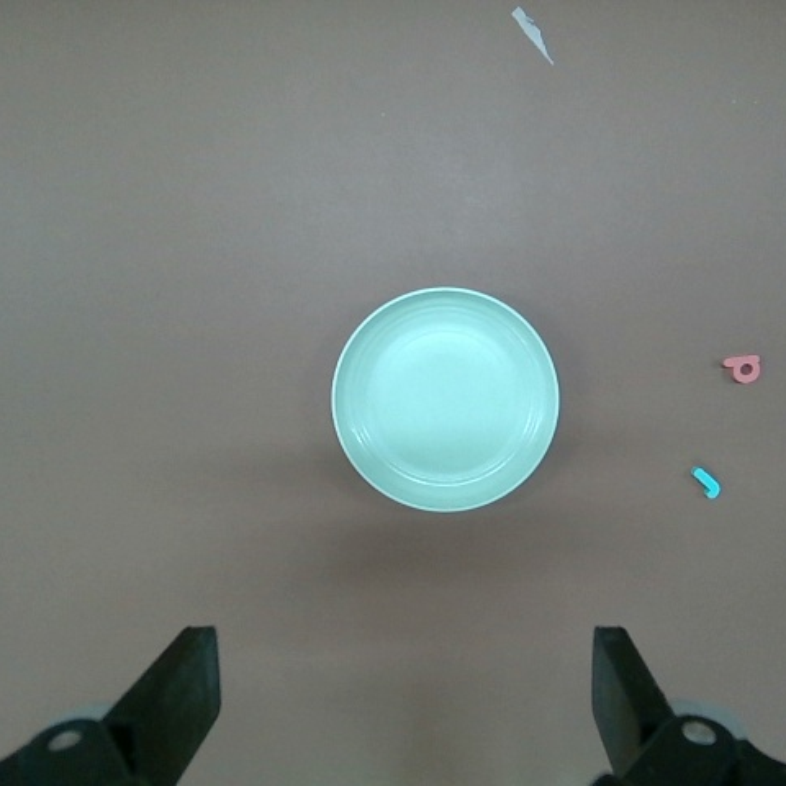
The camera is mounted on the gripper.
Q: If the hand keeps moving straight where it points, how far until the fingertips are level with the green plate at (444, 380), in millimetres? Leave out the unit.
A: 412
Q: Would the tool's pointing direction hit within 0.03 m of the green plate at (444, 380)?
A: No
